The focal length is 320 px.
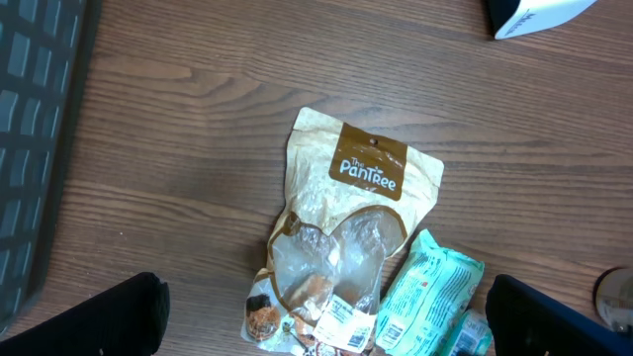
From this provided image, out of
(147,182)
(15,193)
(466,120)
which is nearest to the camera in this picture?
(15,193)

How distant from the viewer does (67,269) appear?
0.977 ft

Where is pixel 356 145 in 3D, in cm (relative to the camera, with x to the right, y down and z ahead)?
(3.5, -3.1, 29.8)

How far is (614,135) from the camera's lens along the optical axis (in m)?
0.343

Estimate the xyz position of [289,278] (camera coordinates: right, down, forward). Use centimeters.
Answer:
(-2.6, 9.0, 29.1)

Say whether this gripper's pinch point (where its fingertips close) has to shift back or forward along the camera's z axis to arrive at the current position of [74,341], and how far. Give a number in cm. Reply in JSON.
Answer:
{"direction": "back", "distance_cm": 3.3}

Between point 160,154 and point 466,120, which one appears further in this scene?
point 466,120

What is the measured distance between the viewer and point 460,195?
33.0cm

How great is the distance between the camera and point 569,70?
13.30 inches

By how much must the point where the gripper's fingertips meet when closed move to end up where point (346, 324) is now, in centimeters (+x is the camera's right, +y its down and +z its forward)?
(2.6, 9.5, 18.7)

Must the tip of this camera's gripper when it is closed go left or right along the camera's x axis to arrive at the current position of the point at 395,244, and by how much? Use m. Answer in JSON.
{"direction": "right", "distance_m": 0.072}

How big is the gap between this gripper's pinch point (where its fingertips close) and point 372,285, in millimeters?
208

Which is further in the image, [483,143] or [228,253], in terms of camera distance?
[483,143]

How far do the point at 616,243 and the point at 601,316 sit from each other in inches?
3.15

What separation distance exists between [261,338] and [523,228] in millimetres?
285

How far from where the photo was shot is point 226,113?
308mm

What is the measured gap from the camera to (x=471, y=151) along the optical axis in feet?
1.082

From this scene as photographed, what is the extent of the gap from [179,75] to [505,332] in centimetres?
31.7

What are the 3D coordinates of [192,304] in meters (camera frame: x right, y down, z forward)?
(-0.121, 0.121, 0.308)

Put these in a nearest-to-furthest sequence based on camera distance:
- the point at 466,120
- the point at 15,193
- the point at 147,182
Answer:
the point at 15,193, the point at 147,182, the point at 466,120

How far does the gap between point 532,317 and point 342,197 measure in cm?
21.1

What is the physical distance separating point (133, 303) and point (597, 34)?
471mm

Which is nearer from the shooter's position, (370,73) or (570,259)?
(370,73)

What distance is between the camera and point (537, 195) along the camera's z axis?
33.7cm

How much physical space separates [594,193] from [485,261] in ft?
0.470

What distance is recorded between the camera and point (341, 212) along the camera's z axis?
28.1cm

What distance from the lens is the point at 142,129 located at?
30.1 cm
